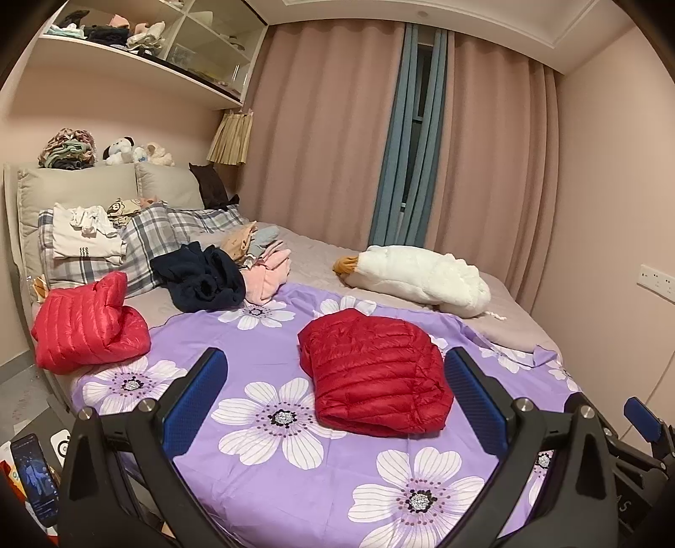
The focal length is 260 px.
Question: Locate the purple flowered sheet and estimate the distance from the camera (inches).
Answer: x=270, y=345, 24.5 in

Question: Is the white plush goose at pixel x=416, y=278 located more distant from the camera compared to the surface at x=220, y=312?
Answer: yes

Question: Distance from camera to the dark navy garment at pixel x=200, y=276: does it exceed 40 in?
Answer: no

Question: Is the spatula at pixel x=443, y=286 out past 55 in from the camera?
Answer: I don't see the spatula anywhere in the frame.

